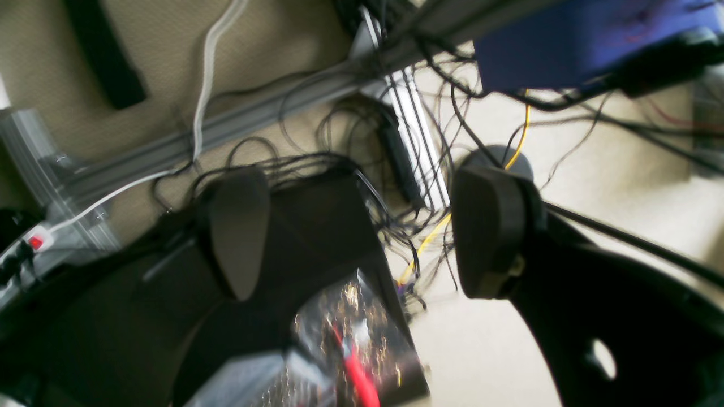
Please report the distance between the lens and pixel (407,77).

44.9 centimetres

Check whether pixel (349,106) lies at a greater depth than pixel (623,186). Reply YES or NO.

NO

Quick one: depth of pixel (129,287)?

5.8 centimetres

Please give distance of pixel (623,186) from pixel (175,149).

84.6 centimetres

Would pixel (451,344) be more than 80 centimetres from the camera in this shot? Reply YES or NO.

NO

What's the range from the camera to pixel (470,323)?

62.7 centimetres

Depth of pixel (175,149) from the viewer?

44.3 centimetres

